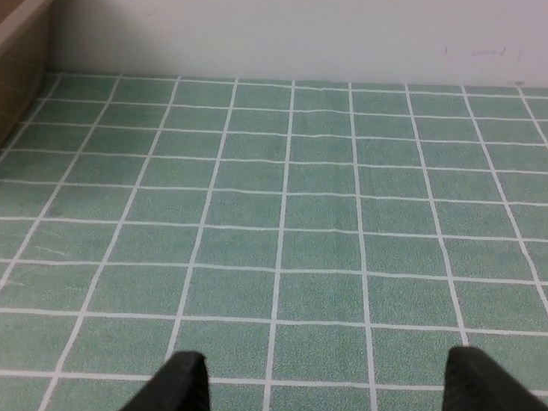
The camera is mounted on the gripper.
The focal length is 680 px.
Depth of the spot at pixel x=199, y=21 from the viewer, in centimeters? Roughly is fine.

56 cm from the camera.

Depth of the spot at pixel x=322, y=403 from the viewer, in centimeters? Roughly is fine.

30 cm from the camera.

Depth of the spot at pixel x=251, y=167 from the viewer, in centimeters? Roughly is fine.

46 cm from the camera.

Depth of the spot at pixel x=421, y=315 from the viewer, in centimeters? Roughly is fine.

34 cm from the camera.

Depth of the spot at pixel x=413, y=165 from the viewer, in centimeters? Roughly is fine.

47 cm from the camera.

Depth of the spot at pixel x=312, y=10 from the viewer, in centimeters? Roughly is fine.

55 cm from the camera.

